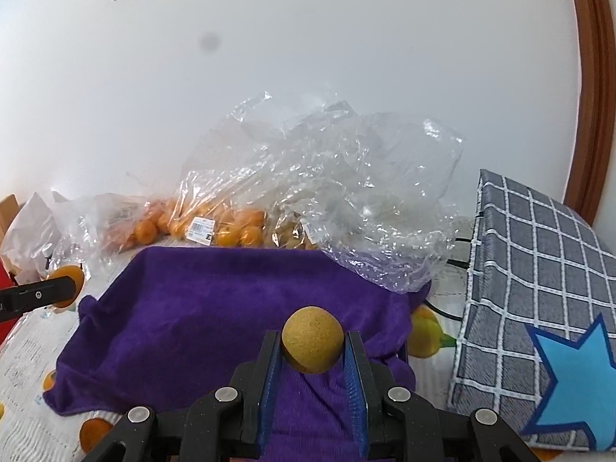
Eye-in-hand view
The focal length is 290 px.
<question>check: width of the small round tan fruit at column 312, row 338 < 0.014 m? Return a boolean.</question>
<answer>False</answer>
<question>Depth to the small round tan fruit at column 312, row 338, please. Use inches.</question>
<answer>Around 4.3 in.</answer>
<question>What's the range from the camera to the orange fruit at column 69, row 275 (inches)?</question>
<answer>Around 6.8 in.</answer>
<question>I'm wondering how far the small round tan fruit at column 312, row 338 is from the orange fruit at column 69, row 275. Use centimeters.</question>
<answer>Around 20.8 cm.</answer>
